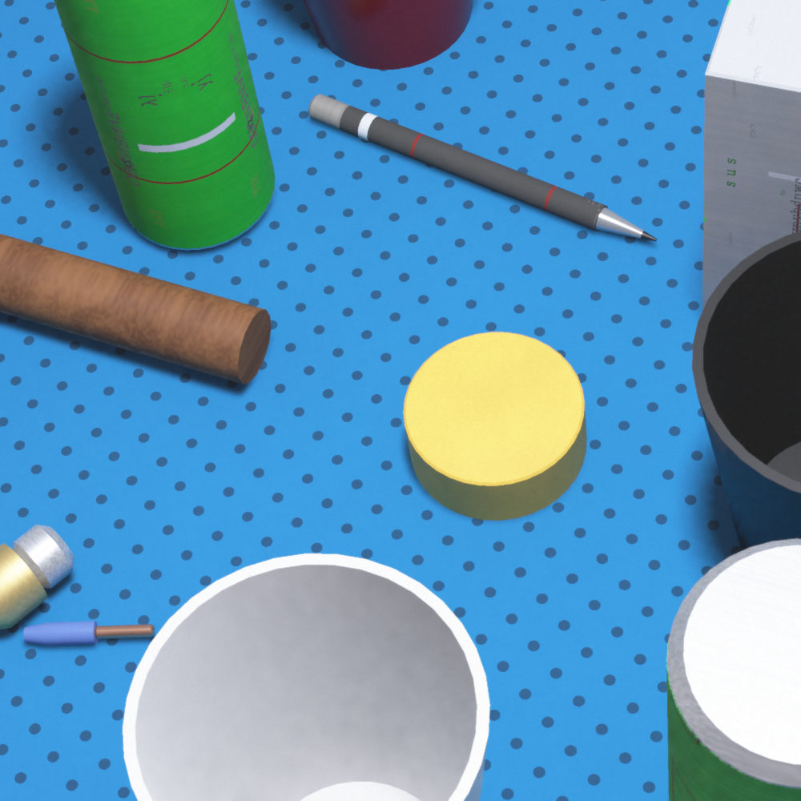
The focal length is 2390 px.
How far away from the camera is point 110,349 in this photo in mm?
785

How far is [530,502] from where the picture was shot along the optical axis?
28.72 inches

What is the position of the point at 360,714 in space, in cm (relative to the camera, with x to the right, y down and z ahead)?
(-1.1, 8.7, 66.1)

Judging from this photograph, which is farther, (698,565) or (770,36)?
(698,565)

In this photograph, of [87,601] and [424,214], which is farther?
[424,214]

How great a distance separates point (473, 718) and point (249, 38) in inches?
13.38

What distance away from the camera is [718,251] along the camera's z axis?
72.4 centimetres

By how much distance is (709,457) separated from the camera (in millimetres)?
741

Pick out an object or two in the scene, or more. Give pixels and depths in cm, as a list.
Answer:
- cylinder (496,425): 72.8 cm
- plug (30,572): 72.1 cm

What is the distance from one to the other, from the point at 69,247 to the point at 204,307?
0.075m

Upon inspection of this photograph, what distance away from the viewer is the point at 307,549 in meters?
0.738

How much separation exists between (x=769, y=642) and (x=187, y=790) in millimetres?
160

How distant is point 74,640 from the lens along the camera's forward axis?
72.3cm

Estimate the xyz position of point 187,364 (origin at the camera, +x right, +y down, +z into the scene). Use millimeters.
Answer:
(-69, -11, 766)

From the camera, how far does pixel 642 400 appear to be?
29.70 inches

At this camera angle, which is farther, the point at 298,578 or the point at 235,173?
the point at 235,173

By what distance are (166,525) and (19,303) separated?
0.092m

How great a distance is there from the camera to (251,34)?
853mm
